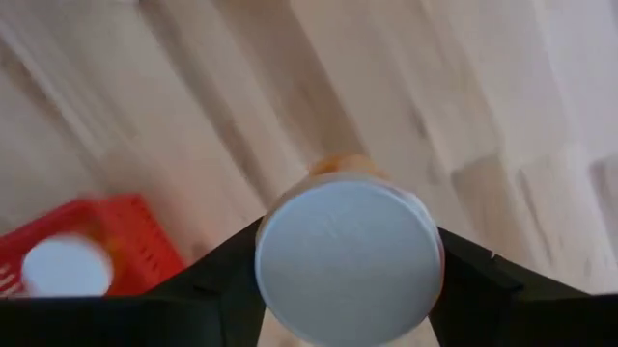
estimated depth of the point at (500,25) (inches): 8
estimated depth of the point at (330,280) (inches): 3
estimated depth of the point at (10,104) (inches): 8
estimated depth of the carried bottle at pixel (348,258) (inches): 3
estimated depth of the point at (319,213) (inches): 3
